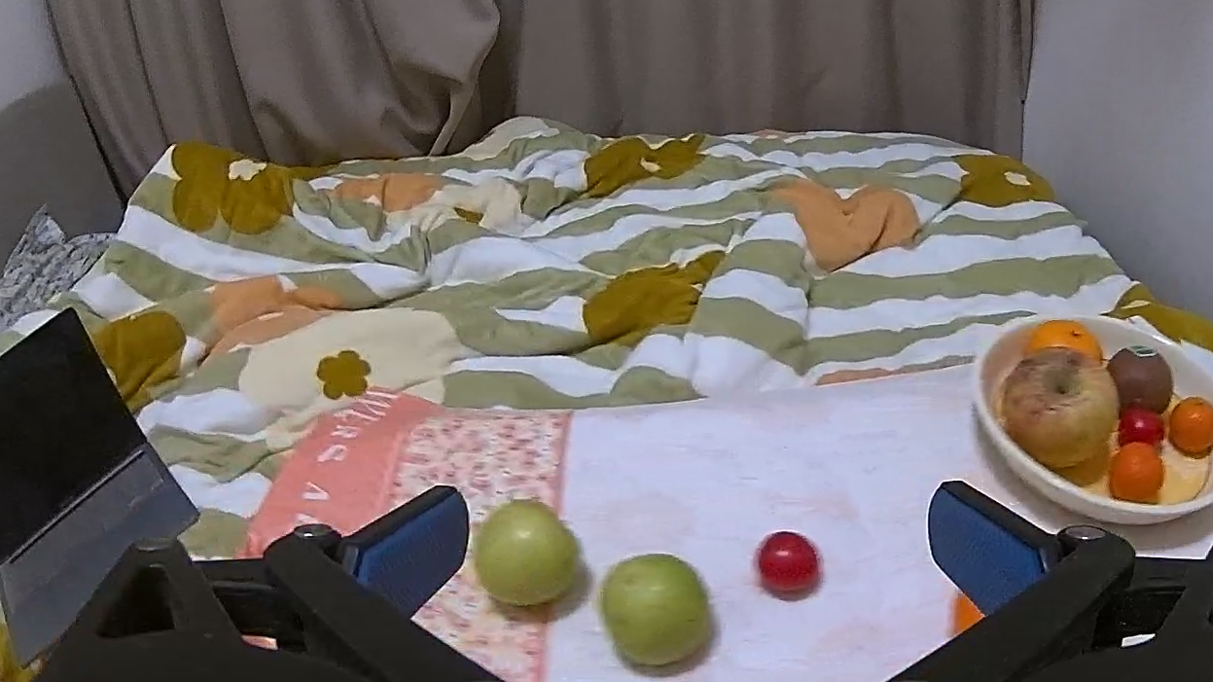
5 cm wide hole, the small red fruit at (789, 564) pass or not
yep
whats closer to the camera the striped floral quilt at (602, 253) or the white bowl at (991, 418)
the white bowl
Now find how far the small red fruit at (789, 564) is from the striped floral quilt at (602, 253).
73.7 cm
